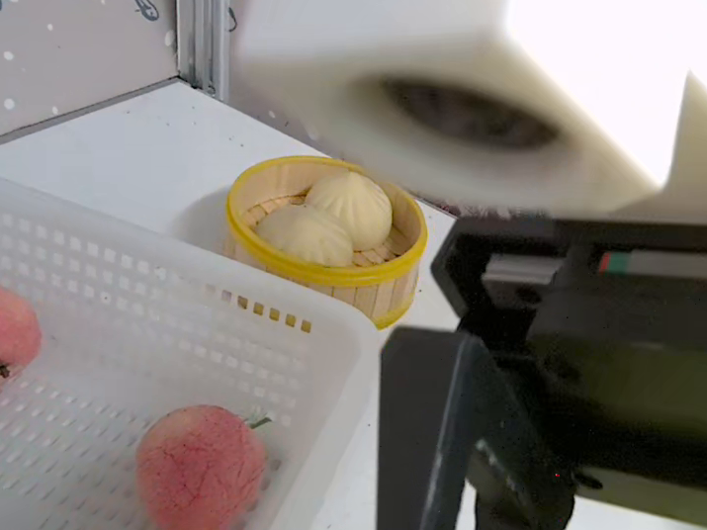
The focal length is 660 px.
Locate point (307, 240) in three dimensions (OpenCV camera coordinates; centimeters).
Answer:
(-2.9, -1.6, 56.5)

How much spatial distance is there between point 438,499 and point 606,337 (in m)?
0.038

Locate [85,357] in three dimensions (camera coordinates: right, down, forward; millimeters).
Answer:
(-165, 60, 515)

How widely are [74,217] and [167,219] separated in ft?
0.631

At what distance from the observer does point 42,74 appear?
803 mm

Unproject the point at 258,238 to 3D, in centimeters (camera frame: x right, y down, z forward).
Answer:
(-6.3, -1.7, 56.2)

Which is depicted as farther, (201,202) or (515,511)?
(201,202)

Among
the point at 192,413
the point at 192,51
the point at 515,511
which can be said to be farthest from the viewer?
the point at 192,51

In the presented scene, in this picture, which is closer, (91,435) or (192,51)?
(91,435)

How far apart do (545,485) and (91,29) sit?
801mm

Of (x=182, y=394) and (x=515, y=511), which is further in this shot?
(x=182, y=394)

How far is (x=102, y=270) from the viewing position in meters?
0.490

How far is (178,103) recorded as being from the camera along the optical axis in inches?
33.27

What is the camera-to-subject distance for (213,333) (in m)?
0.479

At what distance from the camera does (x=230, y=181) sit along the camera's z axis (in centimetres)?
74.0

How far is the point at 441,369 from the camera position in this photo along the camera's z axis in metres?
0.118

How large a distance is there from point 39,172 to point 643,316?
0.680 m

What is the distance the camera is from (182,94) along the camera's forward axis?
0.862 m

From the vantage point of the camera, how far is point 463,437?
11.5cm

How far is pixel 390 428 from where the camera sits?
120 millimetres

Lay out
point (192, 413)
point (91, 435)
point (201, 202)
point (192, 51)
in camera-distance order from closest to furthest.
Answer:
point (192, 413) → point (91, 435) → point (201, 202) → point (192, 51)

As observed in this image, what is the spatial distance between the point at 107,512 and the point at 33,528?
0.034 meters
